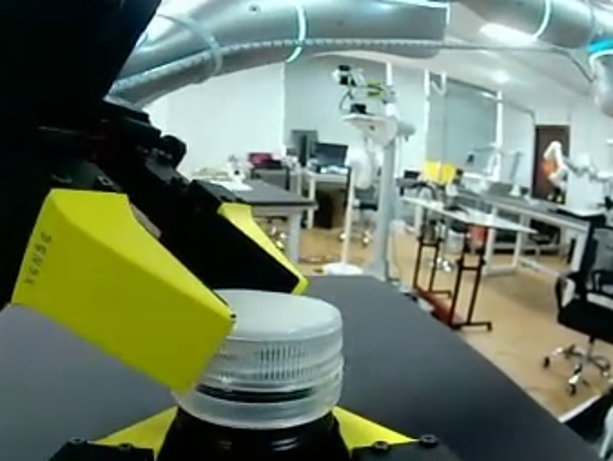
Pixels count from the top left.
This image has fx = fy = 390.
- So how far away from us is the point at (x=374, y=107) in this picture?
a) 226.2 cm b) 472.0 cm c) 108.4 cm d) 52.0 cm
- a) 226.2 cm
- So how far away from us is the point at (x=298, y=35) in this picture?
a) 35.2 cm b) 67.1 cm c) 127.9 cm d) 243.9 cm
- a) 35.2 cm
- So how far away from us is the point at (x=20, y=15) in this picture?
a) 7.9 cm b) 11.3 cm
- a) 7.9 cm
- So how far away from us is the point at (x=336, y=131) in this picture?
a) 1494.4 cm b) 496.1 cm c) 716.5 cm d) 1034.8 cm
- b) 496.1 cm
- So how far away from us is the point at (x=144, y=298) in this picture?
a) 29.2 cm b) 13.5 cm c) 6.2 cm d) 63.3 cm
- c) 6.2 cm
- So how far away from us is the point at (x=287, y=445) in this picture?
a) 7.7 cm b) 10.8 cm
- a) 7.7 cm
